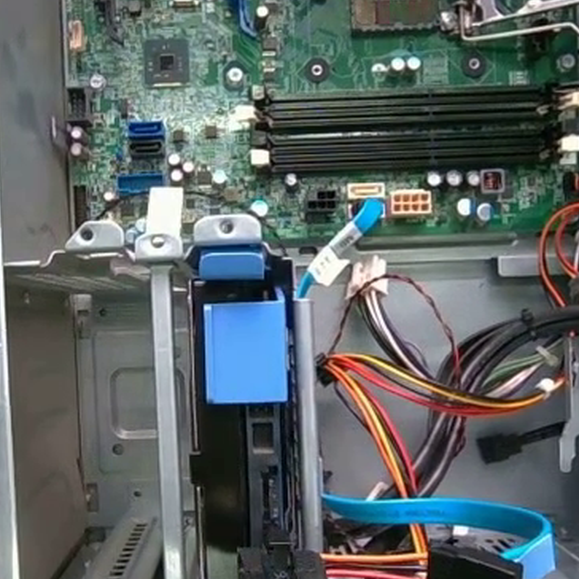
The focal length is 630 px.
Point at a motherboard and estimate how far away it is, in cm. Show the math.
Location: (298, 83)
Edge pixels: (69, 94), (559, 94)
Size in pixels = 559 - 69 = 490 px
Physical size ≈ 22.5 cm
Distance from the camera = focal length × physical size / size in pixels = 630 × 22.5 / 490 = 28.9 cm
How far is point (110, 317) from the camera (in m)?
0.317
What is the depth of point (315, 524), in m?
0.173
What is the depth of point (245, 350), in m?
0.163
